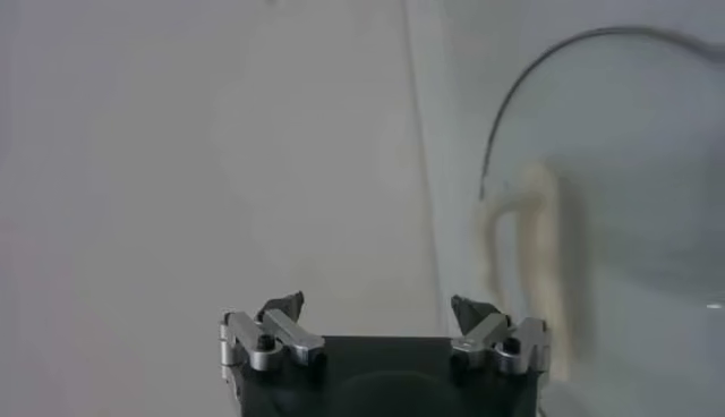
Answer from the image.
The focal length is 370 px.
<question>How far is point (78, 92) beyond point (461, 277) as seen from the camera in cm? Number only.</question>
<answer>8.8</answer>
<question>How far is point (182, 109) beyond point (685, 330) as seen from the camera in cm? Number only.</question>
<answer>37.9</answer>
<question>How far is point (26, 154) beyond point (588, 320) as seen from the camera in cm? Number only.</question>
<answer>31.1</answer>
